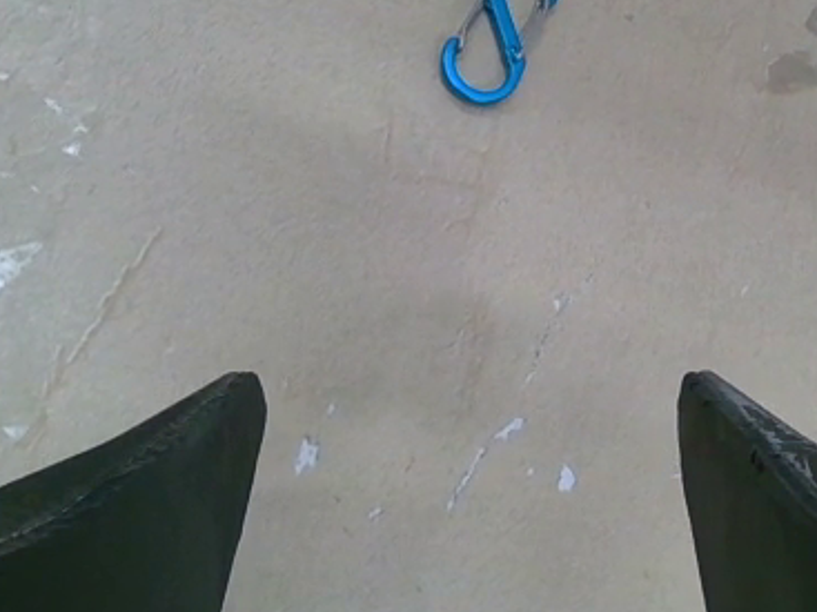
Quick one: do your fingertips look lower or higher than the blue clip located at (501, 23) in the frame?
lower

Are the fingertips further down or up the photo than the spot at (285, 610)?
up

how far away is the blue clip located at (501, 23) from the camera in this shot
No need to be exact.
24 cm

